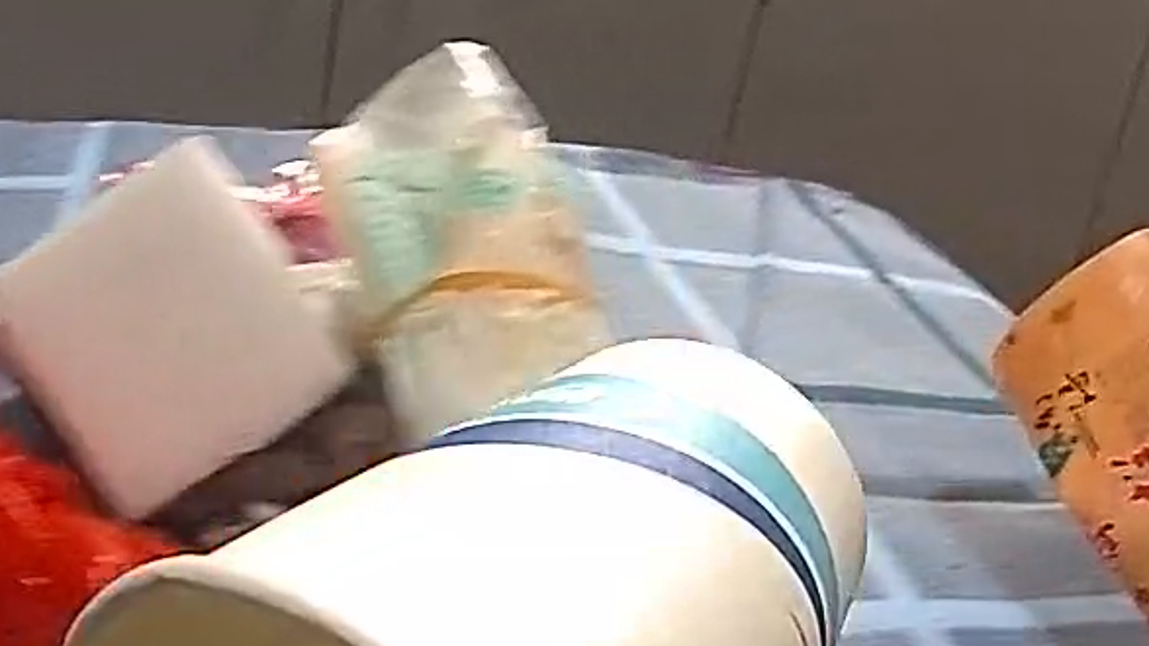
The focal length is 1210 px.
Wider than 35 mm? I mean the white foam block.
yes
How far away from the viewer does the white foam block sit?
224 mm
